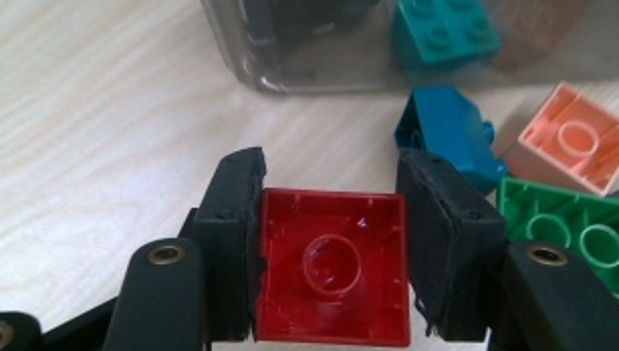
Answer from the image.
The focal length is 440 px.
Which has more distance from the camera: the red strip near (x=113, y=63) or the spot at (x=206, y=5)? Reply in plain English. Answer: I don't see the red strip anywhere in the frame.
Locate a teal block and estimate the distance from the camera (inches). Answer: (x=444, y=23), 5 inches
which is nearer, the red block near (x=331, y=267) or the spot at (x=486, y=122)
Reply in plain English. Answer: Going with the red block near (x=331, y=267).
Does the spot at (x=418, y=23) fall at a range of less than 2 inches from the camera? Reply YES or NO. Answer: NO
